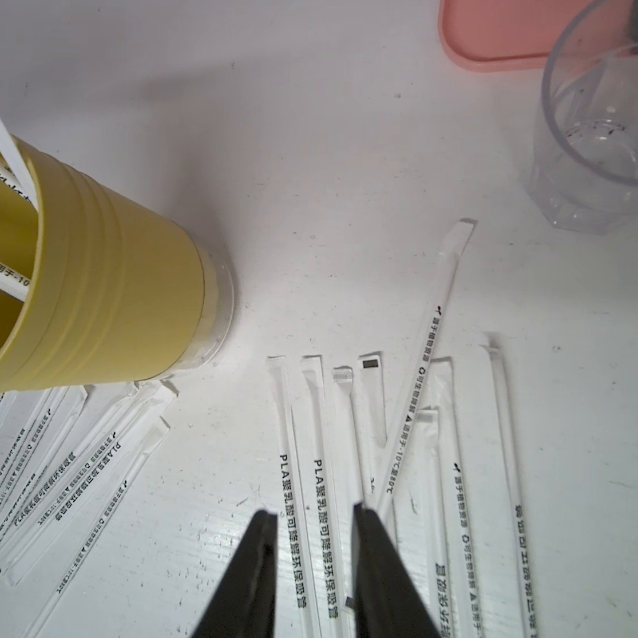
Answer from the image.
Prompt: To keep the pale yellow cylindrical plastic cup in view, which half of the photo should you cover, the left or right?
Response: right

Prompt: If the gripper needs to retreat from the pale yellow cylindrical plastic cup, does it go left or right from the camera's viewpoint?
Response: right

